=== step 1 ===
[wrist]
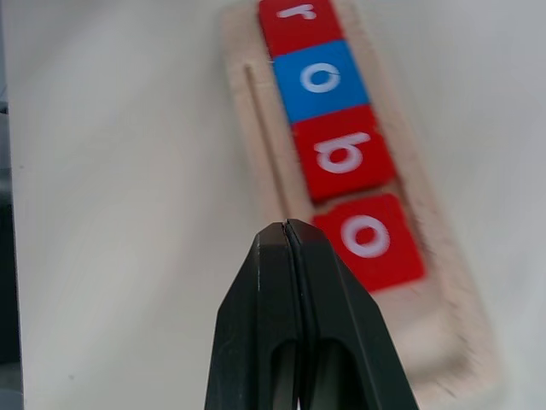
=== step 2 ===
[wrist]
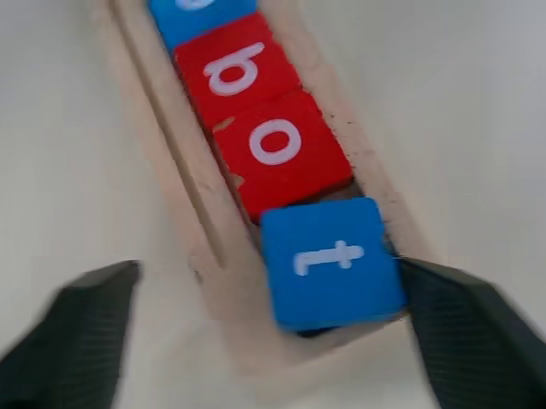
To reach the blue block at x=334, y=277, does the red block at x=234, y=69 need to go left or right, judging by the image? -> Right.
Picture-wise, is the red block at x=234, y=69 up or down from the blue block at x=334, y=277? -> Up.
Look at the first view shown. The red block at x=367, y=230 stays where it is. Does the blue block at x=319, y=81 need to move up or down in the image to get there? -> Down.
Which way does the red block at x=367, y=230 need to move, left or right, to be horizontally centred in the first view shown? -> Left.
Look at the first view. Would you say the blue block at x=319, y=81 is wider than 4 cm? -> Nope.
